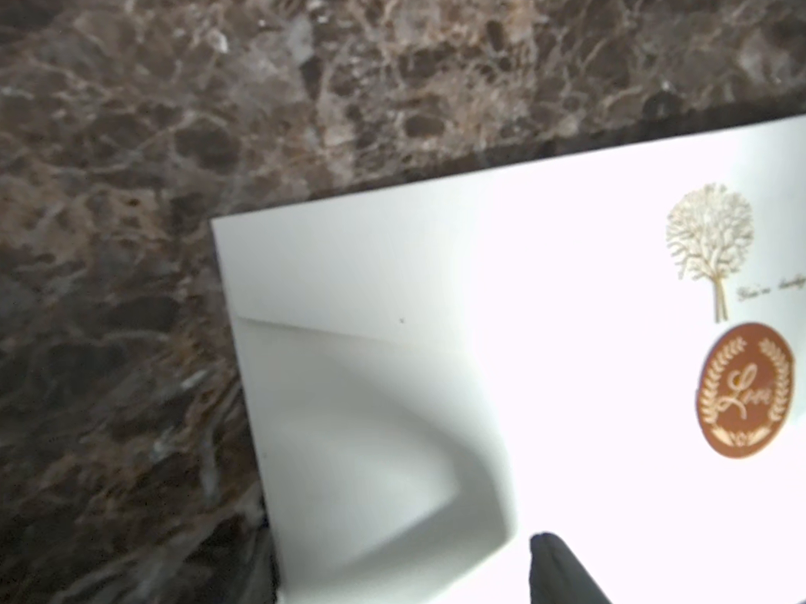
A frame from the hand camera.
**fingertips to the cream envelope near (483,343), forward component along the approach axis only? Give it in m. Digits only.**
0.023

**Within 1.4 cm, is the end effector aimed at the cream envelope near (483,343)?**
Nope.

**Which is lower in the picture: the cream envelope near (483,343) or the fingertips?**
The fingertips.

